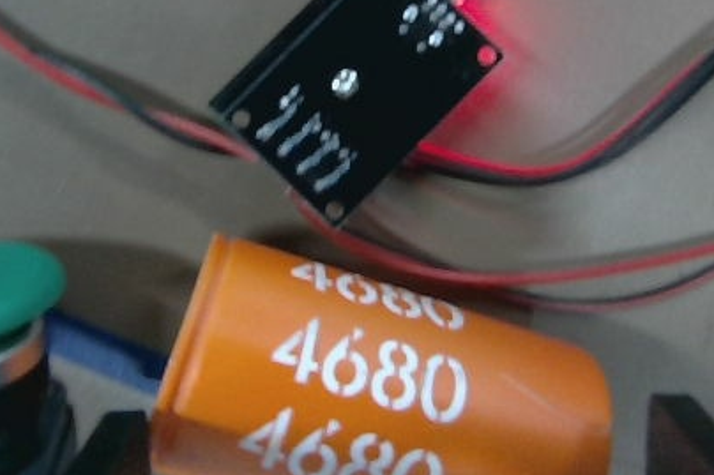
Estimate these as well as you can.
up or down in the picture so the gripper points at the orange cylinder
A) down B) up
B) up

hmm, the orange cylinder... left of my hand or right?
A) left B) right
A) left

